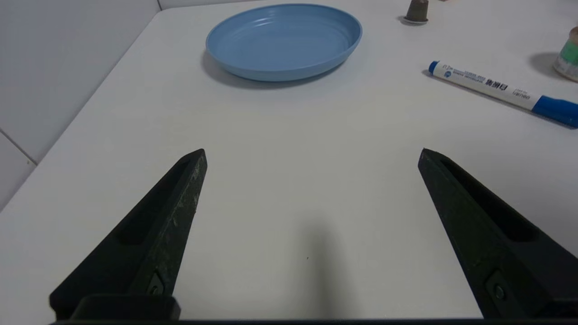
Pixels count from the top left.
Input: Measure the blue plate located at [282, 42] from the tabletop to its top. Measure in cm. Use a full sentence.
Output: The blue plate located at [282, 42] rises 2.5 cm from the tabletop.
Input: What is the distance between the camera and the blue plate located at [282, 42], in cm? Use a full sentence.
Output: From where the picture was taken, the blue plate located at [282, 42] is about 39.8 cm away.
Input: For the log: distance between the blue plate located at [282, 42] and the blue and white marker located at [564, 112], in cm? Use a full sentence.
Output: Measured point to point, the blue plate located at [282, 42] and the blue and white marker located at [564, 112] are 31.4 cm apart.
